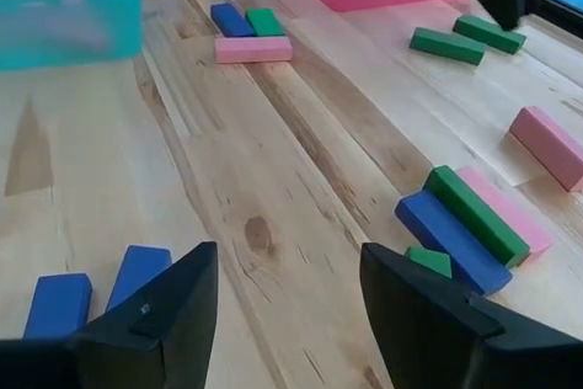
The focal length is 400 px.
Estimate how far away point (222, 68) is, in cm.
38.5
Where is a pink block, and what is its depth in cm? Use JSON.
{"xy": [563, 156], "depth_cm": 29.8}
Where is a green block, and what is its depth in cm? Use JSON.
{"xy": [508, 249], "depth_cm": 23.0}
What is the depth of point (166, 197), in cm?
27.2
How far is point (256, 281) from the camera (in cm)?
23.3
